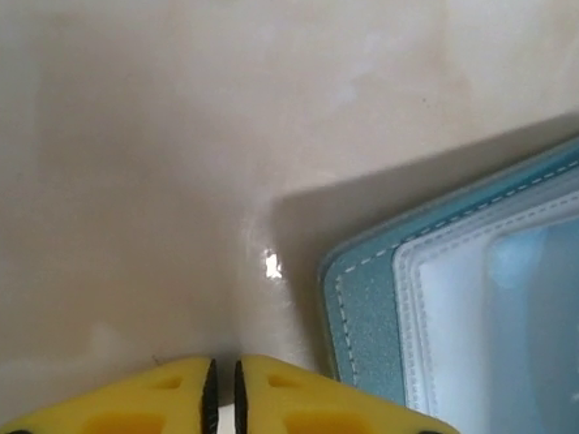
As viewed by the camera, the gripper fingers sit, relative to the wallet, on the left.
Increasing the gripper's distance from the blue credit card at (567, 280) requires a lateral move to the left.
